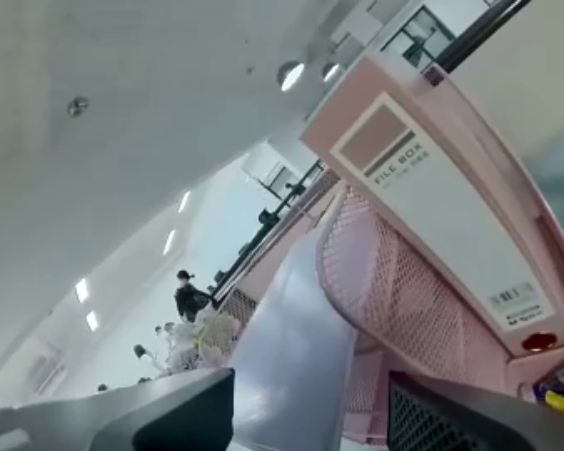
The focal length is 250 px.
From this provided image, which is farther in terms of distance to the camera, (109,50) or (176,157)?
(176,157)

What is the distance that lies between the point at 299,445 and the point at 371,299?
0.072m

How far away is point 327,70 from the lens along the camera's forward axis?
609.5 centimetres

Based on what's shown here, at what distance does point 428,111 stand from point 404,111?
1.2cm

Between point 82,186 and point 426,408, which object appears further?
point 82,186

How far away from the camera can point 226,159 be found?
14.194ft

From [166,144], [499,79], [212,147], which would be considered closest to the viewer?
[499,79]

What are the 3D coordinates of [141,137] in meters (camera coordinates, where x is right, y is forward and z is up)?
(-1.815, 3.008, 1.140)

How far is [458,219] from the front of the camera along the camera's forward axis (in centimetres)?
11.8

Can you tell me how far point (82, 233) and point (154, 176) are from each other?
1.164 meters

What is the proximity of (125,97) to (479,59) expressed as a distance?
360.5cm

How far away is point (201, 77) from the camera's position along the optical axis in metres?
3.625

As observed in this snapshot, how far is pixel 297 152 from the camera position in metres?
5.907

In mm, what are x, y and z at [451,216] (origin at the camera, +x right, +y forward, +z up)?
(91, 119, 7)

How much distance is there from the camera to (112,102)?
2.671 meters

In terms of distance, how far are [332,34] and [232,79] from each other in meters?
3.129

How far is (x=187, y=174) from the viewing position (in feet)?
11.746

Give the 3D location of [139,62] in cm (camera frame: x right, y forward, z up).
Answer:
(-177.8, 267.5, 201.9)

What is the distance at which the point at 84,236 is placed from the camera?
230.8 cm

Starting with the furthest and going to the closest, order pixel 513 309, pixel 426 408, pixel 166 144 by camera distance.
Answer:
pixel 166 144
pixel 513 309
pixel 426 408

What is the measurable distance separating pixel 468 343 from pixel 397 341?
0.264 feet

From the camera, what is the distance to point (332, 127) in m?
0.124

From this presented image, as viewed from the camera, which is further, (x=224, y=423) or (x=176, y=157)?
(x=176, y=157)
